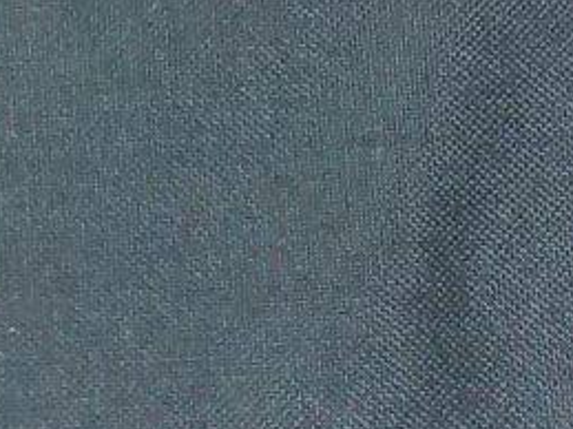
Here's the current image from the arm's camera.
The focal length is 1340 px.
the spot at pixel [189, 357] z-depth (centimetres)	34
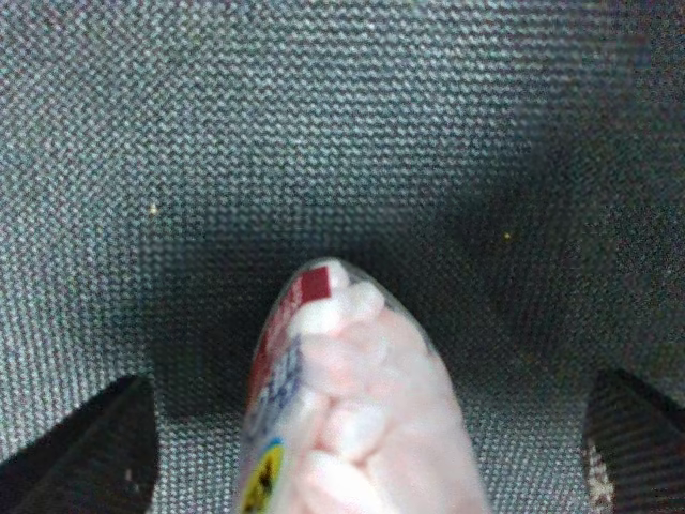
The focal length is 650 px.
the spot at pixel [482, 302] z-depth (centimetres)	13
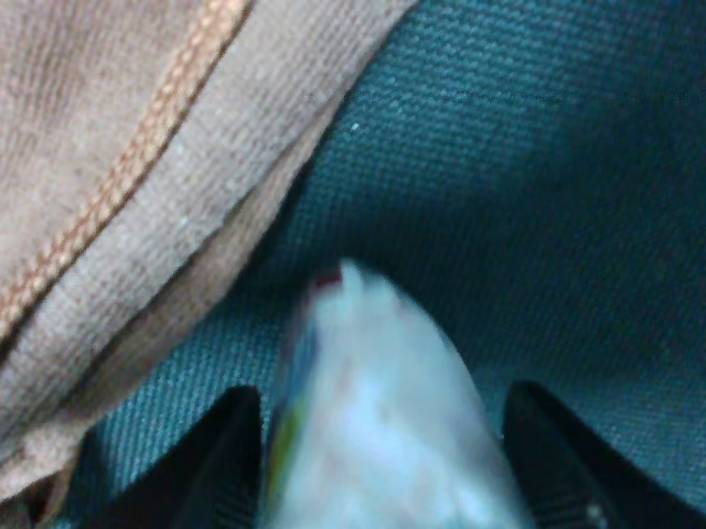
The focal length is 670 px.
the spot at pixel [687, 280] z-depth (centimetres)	14
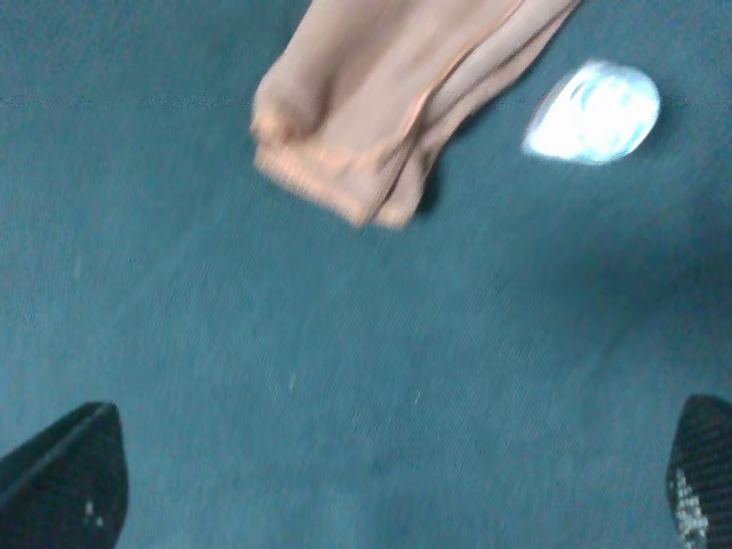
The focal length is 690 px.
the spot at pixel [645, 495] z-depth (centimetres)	37
